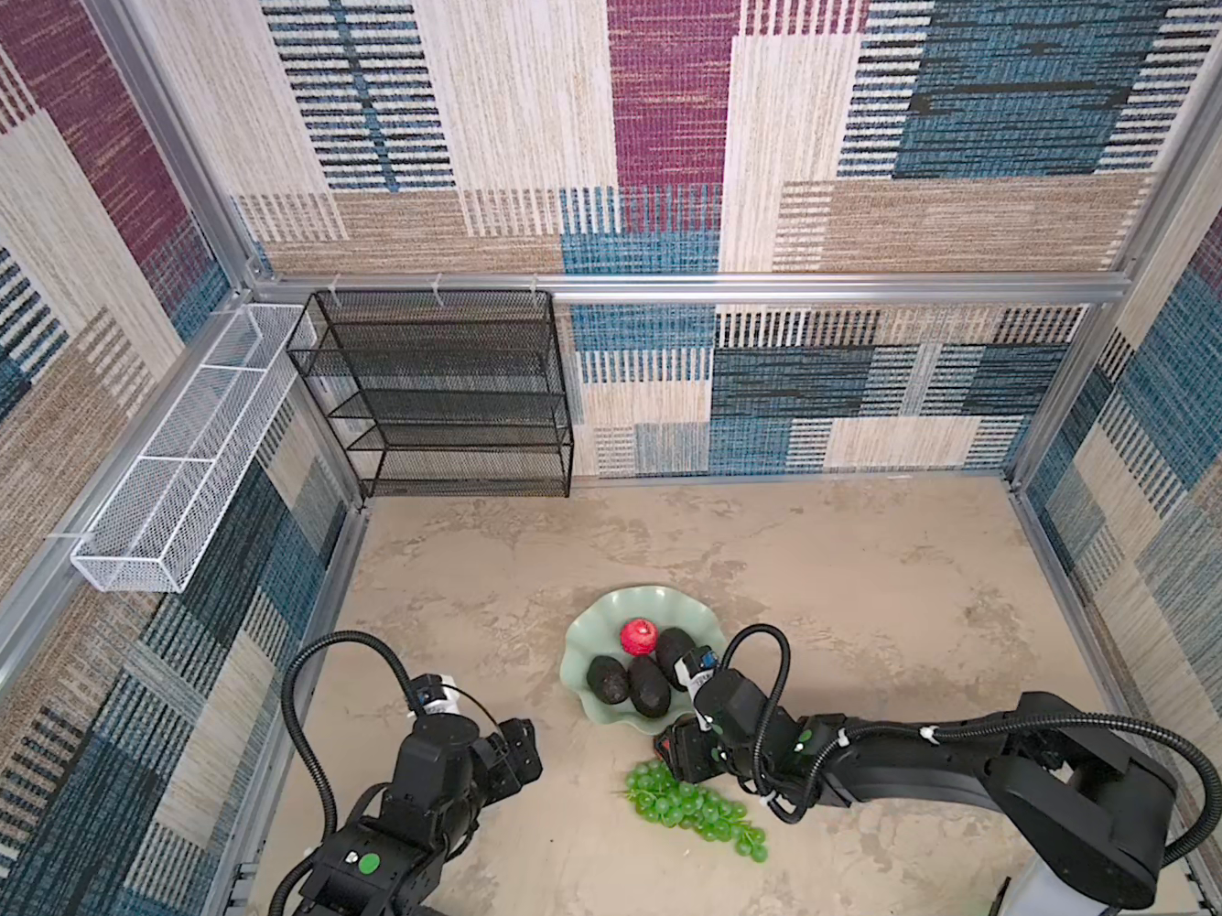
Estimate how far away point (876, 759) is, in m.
0.587
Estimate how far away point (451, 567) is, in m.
1.139
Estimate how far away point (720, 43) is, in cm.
75.3
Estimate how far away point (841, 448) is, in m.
1.234
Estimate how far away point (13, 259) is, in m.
0.614
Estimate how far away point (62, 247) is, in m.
0.666
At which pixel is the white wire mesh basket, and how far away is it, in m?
(148, 534), 0.714 m
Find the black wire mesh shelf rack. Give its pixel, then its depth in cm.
(427, 393), 112.7 cm
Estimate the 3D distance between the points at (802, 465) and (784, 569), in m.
0.247
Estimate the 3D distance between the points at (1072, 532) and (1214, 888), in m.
0.527
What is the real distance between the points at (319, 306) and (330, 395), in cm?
19.6
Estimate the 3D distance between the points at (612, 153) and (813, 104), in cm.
24.0
